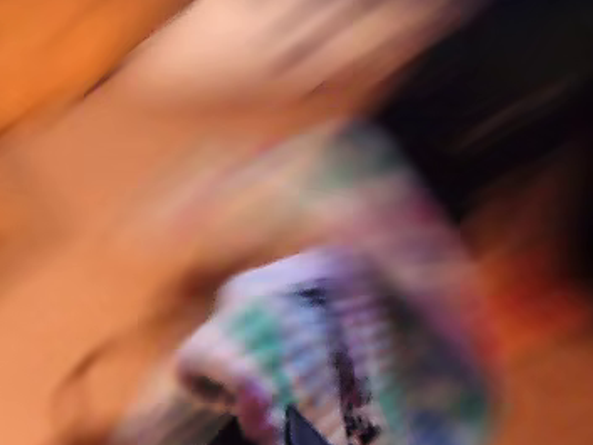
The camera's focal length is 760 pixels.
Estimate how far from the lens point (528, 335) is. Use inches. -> About 16 inches
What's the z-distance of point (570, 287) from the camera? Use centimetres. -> About 42 centimetres
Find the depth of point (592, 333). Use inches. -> About 17 inches
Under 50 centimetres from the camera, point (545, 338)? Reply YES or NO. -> YES
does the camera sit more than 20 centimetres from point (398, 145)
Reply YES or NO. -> YES
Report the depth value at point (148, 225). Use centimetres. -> About 35 centimetres
